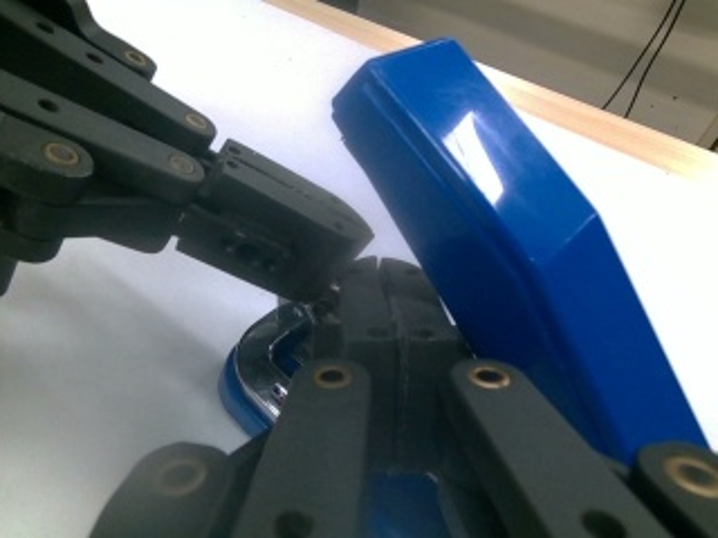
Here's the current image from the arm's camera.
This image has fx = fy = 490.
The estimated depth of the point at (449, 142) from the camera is 7.1 cm.
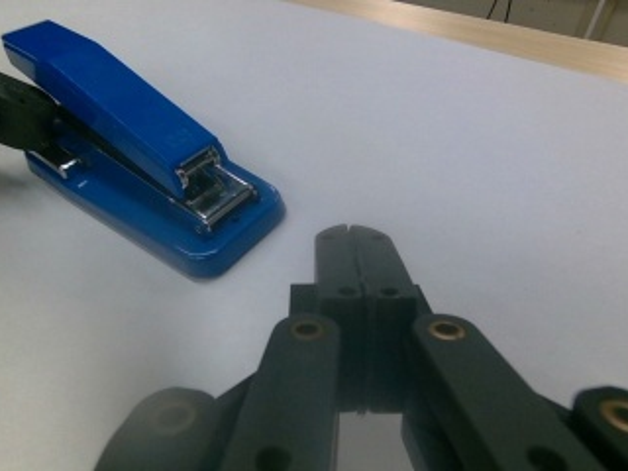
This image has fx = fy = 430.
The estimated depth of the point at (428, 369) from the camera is 6.0 cm.
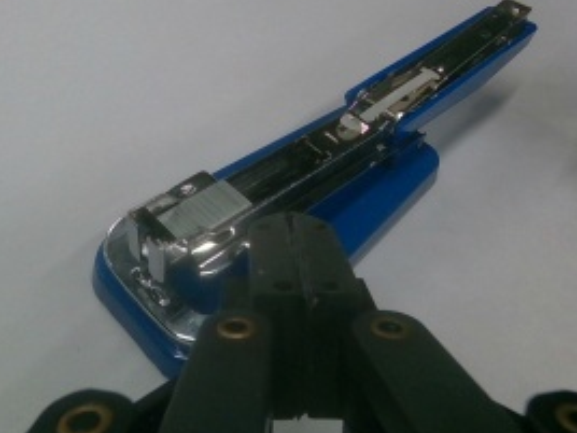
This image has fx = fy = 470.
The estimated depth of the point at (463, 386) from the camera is 6.2 cm.
